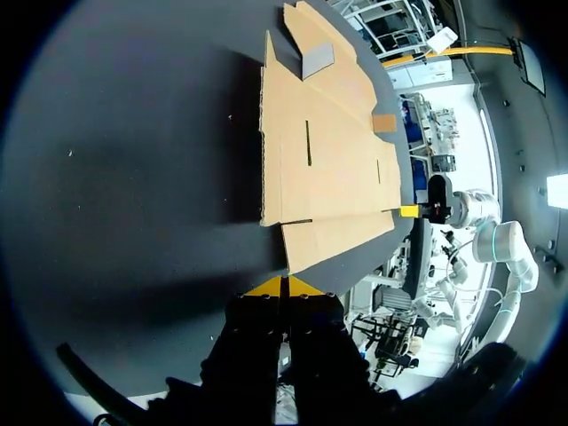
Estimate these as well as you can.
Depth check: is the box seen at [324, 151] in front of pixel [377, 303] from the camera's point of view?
yep
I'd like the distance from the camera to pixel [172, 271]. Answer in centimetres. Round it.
8
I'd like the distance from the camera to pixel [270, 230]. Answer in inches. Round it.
5
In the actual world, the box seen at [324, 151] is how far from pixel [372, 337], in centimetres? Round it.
311
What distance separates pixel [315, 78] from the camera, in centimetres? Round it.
17
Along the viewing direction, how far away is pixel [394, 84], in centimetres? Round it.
299
